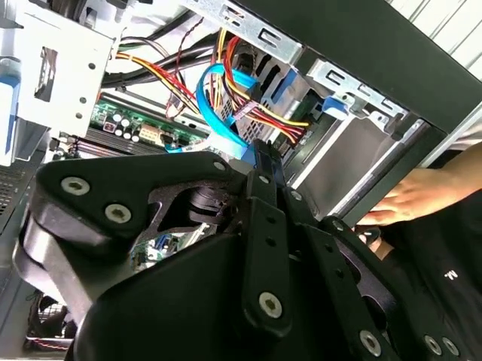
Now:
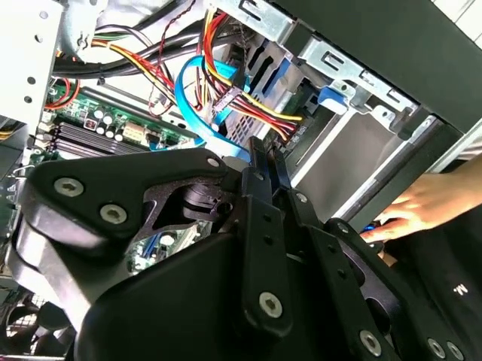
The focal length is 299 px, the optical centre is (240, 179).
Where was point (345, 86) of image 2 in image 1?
[345, 96]
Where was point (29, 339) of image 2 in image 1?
[59, 324]
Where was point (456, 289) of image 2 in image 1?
[446, 275]
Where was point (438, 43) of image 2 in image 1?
[424, 61]
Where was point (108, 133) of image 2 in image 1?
[125, 135]
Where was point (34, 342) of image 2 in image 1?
[63, 327]
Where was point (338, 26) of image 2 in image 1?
[340, 50]
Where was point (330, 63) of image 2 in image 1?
[333, 79]
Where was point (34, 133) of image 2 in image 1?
[57, 136]
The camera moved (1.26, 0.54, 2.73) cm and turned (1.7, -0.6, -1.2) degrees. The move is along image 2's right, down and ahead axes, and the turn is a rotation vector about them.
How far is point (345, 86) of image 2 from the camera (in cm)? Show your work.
In image 1: (345, 96)
Lens distortion: small
Corrected for the turn = (345, 96) rotated by (-1.7, 0.6, 1.2) degrees = (349, 107)
Parallax in y = 107 - 86 = 21 px
Pixels from centre = 107 - 179 = -72 px
Depth = (focal length * move down - pixels from centre * move ahead) / parallax = (299 * 0.54 - (-72) * 2.73) / 21 = (161.46 - (-196.56)) / 21 = 358.02 / 21 = 17.0 cm
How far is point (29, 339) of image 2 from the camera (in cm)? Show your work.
In image 1: (59, 324)
Lens distortion: small
Corrected for the turn = (59, 324) rotated by (-1.7, 0.6, 1.2) degrees = (58, 330)
Parallax in x = 58 - 29 = 29 px
Pixels from centre = 58 - 240 = -182 px
Depth = (focal length * move right - pixels from centre * move ahead) / parallax = (299 * 1.26 - (-182) * 2.73) / 29 = (376.74 - (-496.86)) / 29 = 873.6 / 29 = 30.1 cm
